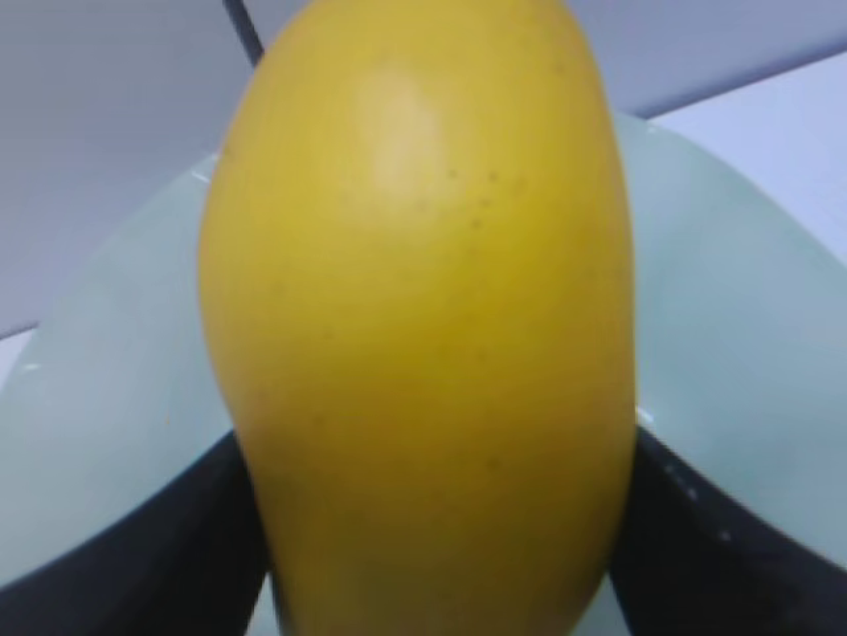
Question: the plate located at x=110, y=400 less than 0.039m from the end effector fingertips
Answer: no

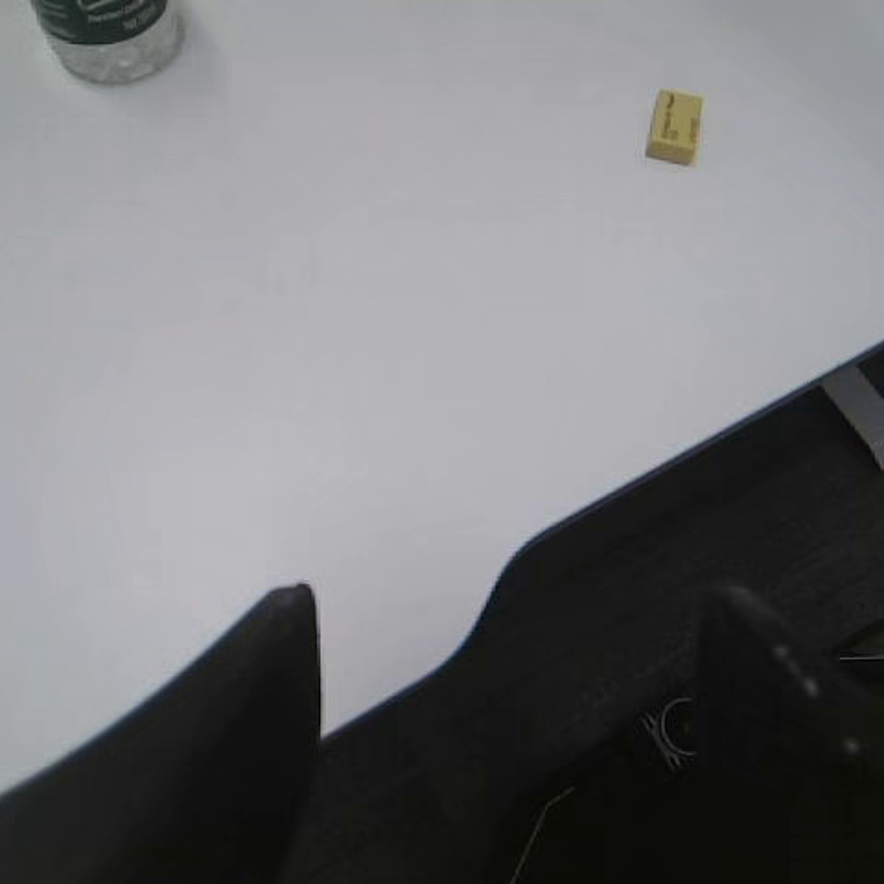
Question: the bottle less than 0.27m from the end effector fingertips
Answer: no

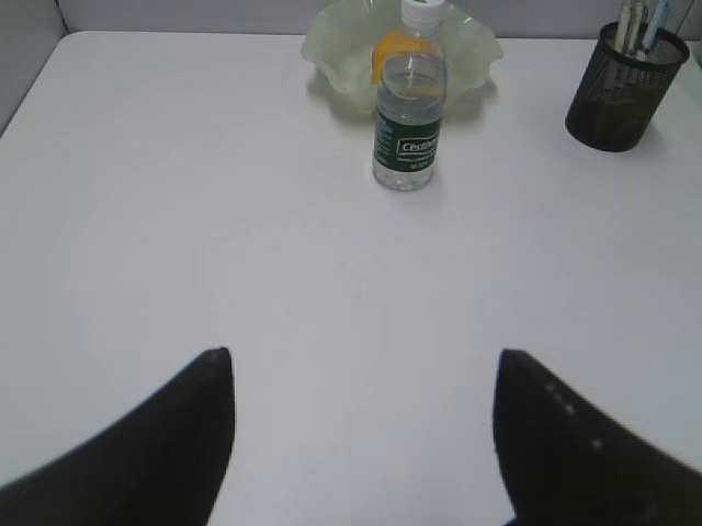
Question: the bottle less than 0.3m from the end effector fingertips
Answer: no

